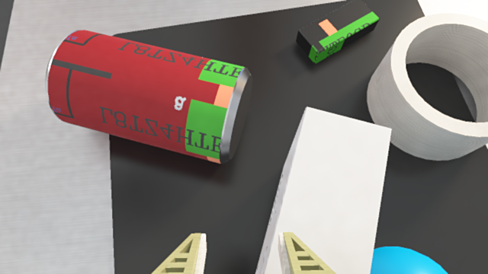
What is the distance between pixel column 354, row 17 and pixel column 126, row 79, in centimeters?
approximately 19.0 cm
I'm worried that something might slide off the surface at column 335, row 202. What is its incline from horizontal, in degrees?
approximately 0°
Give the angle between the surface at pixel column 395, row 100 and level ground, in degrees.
approximately 90°
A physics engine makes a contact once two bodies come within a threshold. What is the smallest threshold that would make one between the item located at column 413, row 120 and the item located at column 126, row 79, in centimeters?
approximately 9.2 cm
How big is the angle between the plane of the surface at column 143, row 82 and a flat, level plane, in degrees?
approximately 13°
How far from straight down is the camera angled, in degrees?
approximately 21°
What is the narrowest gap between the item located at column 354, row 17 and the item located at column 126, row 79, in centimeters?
approximately 6.5 cm
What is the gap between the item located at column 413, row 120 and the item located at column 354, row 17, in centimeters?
approximately 3.0 cm
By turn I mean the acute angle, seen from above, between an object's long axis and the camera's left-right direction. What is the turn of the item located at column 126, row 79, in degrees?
approximately 15°
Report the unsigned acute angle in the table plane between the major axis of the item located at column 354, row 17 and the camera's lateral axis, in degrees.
approximately 33°
